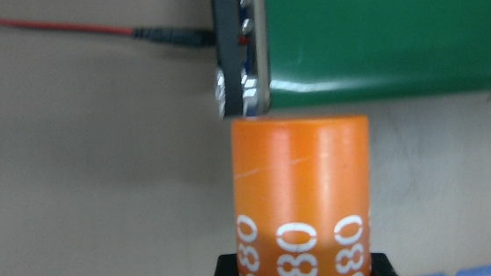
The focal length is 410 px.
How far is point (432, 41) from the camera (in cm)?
23.4
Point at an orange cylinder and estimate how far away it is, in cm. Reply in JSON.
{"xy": [300, 170], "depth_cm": 11.2}
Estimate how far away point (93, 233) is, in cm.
27.1
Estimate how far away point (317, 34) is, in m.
0.221
